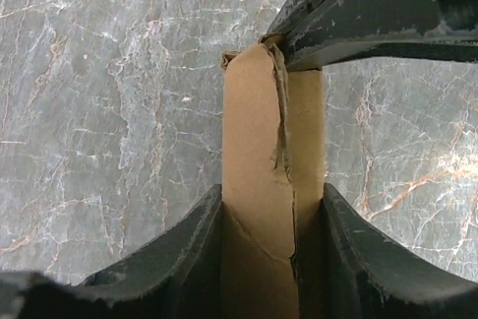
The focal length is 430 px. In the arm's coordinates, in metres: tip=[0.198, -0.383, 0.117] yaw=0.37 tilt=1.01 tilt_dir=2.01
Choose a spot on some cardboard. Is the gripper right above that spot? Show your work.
Cardboard: at (273, 99)
Where the gripper would land: (273, 186)
Gap right in the picture ≈ 0.006 m
Gap up in the picture ≈ 0.023 m
Picture right, in the arm's axes = (cos(yaw), sin(yaw)) = (cos(0.37), sin(0.37)) = (0.932, 0.362)
Picture up, in the arm's axes = (-sin(yaw), cos(yaw)) = (-0.362, 0.932)
Move = gap right × picture right + gap up × picture up = 0.006 × (0.932, 0.362) + 0.023 × (-0.362, 0.932) = (-0.003, 0.024) m
Target = tip + move = (0.198, -0.383) + (-0.003, 0.024) = (0.195, -0.359) m
Distance to move = √((-0.003)² + 0.024²) = 0.024 m
Lined up (within 0.02 m)? 0.024 ≥ 0.02, so no
